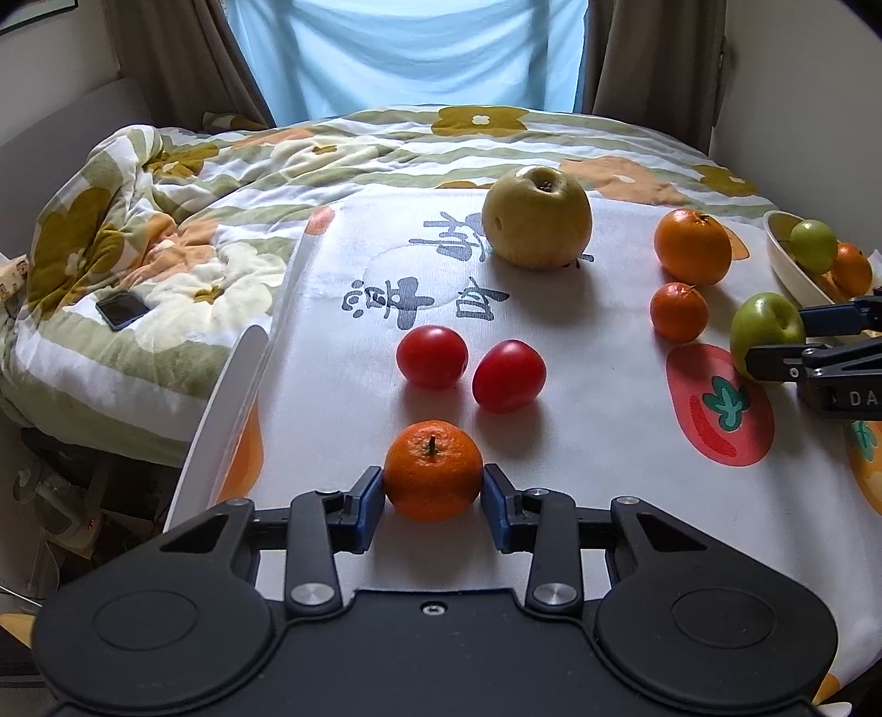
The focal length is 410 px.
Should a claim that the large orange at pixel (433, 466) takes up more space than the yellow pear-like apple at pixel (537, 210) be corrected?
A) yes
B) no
A)
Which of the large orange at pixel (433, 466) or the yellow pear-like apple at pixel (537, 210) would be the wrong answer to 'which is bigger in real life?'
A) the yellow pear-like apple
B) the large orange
B)
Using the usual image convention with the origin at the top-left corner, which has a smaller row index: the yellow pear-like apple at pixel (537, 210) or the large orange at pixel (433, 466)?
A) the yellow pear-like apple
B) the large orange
A)
